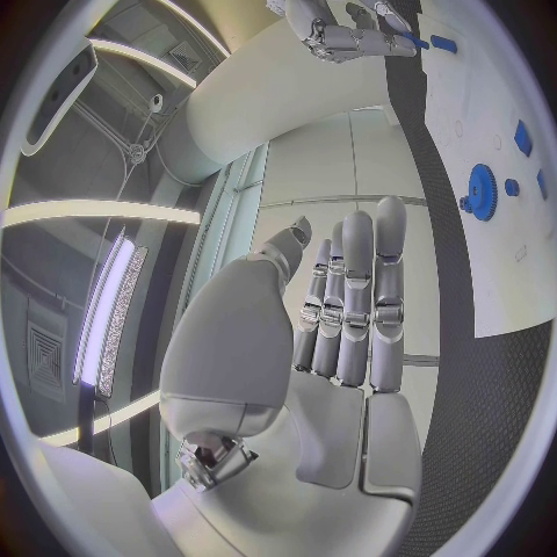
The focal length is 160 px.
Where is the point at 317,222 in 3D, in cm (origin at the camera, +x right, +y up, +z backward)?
(29.5, 37.8, -122.8)

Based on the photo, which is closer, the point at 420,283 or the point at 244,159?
the point at 420,283

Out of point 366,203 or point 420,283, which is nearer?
point 420,283

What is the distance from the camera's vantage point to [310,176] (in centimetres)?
133.2

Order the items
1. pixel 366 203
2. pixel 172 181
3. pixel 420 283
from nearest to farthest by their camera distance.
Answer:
pixel 420 283, pixel 366 203, pixel 172 181

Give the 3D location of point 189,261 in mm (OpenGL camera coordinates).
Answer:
(-988, 163, -1548)

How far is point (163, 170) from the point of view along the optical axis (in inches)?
53.70

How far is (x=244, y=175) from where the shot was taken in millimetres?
2016

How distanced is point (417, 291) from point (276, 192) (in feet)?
4.54

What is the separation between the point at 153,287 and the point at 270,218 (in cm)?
151.8

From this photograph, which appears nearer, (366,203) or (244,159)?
(366,203)

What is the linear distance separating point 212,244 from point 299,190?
1.12m

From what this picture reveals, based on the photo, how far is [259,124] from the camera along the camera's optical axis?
41.66 inches

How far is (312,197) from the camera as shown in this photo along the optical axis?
4.212 feet

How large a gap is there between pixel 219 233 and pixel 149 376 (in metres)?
1.81

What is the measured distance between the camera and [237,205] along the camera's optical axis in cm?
195.7

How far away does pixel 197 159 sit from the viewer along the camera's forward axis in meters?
1.37

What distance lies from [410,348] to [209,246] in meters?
2.05

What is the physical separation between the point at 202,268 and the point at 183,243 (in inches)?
13.90

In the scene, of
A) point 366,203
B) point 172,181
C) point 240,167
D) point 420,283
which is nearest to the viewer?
point 420,283

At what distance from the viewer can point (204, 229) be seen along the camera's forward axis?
1644mm

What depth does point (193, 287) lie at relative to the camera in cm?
162.7

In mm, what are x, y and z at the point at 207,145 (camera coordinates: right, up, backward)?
(-727, 1067, -1252)
